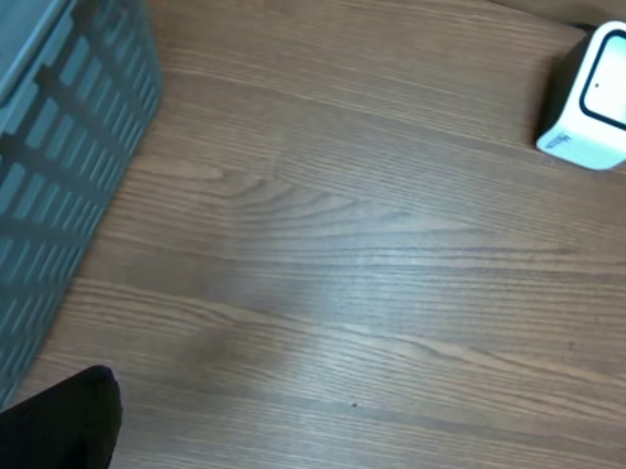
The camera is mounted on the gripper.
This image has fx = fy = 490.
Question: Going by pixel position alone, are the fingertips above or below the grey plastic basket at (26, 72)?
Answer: below

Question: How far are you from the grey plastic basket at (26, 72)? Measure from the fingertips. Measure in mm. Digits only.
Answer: 185

